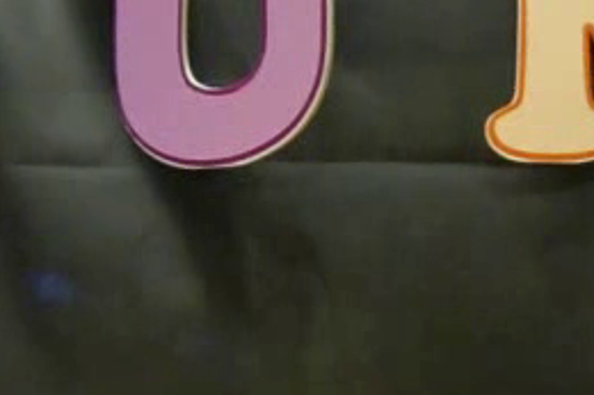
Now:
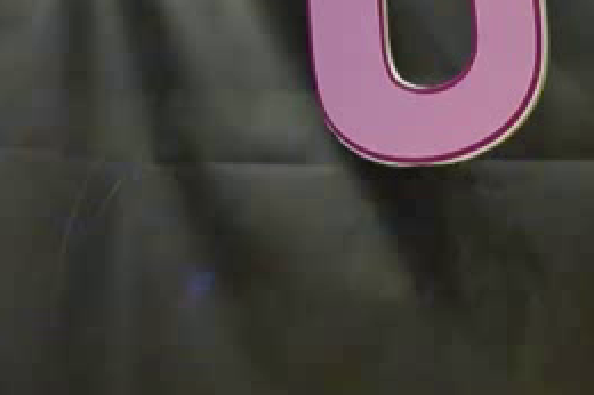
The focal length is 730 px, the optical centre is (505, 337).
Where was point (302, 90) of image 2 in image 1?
[103, 91]
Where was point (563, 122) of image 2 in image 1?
[353, 123]
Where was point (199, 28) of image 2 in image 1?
[10, 28]
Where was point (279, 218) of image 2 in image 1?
[73, 221]
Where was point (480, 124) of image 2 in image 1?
[266, 126]
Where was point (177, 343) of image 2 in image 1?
out of view
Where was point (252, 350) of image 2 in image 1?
[46, 356]
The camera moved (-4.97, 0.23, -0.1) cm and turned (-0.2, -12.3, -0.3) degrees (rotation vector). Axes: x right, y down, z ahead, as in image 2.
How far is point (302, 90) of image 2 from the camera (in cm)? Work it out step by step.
In image 1: (103, 91)
Lens distortion: too large to triangulate
Estimated depth ≈ 61.3 cm
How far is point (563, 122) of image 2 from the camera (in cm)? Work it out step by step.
In image 1: (353, 123)
Lens distortion: too large to triangulate
Estimated depth ≈ 59.2 cm
